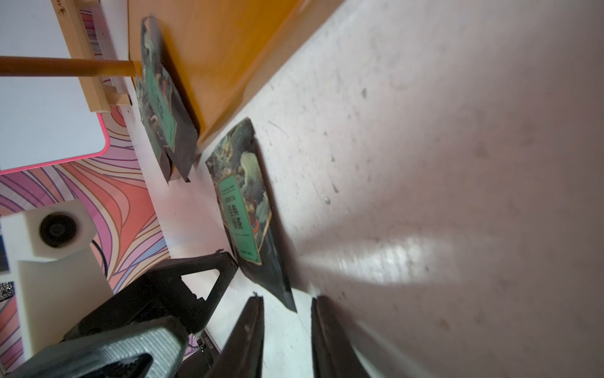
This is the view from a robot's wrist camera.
The camera is separated from the point at <146, 84> by 16.5 centimeters.
The direct distance between the point at <313, 263> and the point at <244, 259> works out to 5.9 centimeters.
Between the point at <244, 259> and the point at <266, 46>, the object deeper in the scene is the point at <244, 259>.
From where the picture was taken, the point at <313, 263> is about 9.4 centimeters away.
Out of the point at <252, 35> and the point at <490, 111>, closest to the camera is the point at <490, 111>.
